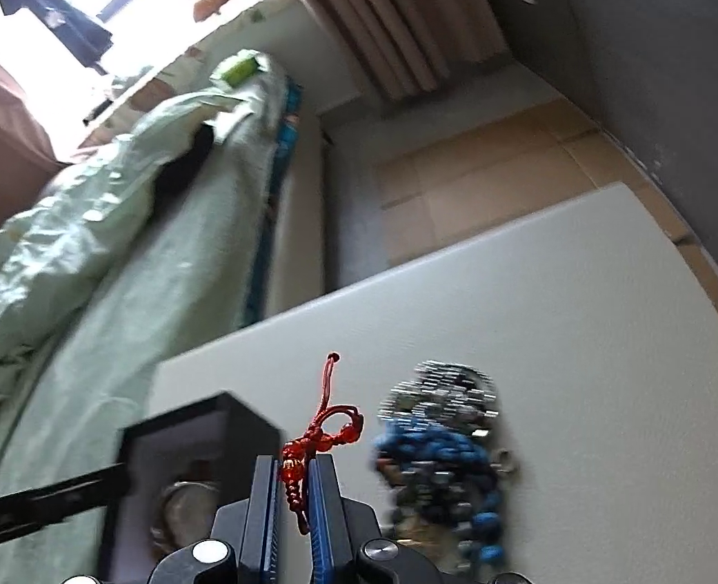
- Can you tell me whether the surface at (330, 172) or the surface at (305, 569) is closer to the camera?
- Of the surface at (330, 172) and the surface at (305, 569), the camera is closer to the surface at (305, 569).
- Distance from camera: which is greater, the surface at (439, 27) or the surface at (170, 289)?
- Out of the surface at (439, 27) and the surface at (170, 289), the one further from the camera is the surface at (439, 27).
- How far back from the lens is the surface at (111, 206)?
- Along the camera's viewing axis, the surface at (111, 206) is 67.7 cm out.
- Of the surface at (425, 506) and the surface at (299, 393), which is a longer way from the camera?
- Measured from the camera, the farther of the surface at (425, 506) and the surface at (299, 393) is the surface at (299, 393).
